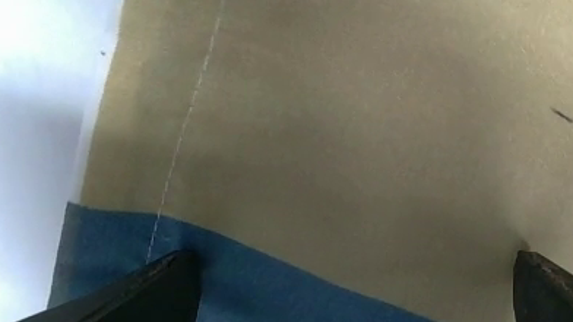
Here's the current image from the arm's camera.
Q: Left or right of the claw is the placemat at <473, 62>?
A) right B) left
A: A)
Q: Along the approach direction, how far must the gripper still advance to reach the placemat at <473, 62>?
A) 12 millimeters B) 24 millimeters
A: B)
